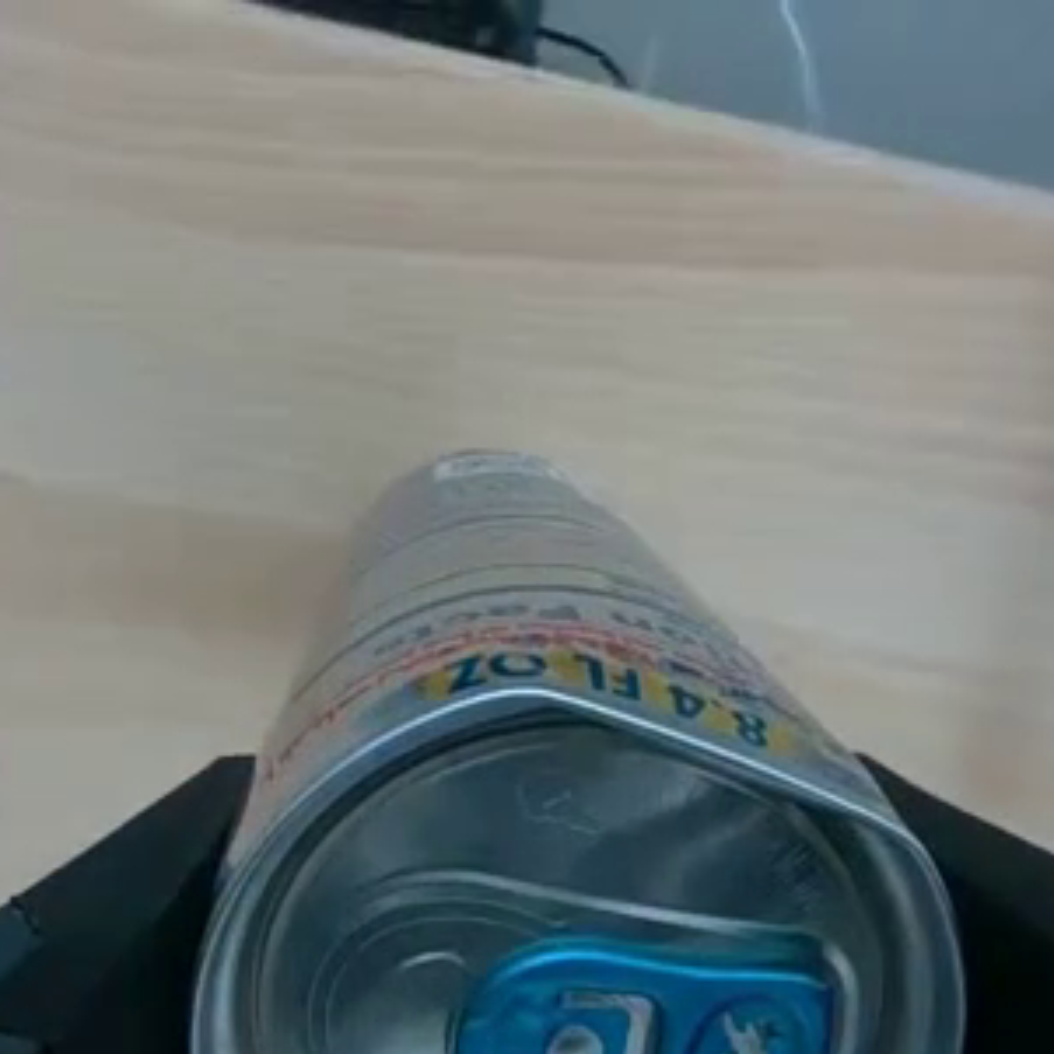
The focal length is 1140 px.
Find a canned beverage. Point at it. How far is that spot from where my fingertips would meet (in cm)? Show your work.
Where the fingertips would meet: pixel (562, 822), depth ≈ 10.9 cm
Canned beverage: pixel (579, 999), depth ≈ 7.4 cm
Forward = object depth - fingertip depth = 7.4 - 10.9 = -3.5 cm
Right of the fingertips ≈ -0.2 cm
Down from the fingertips ≈ 0.6 cm
Straight-line distance = √(forward² + right² + down²) = √((-3.5)² + (-0.2)² + 0.6²) = 3.6 cm
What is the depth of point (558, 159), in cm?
20.4
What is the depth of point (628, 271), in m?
0.207
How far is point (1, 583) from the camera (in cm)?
21.0
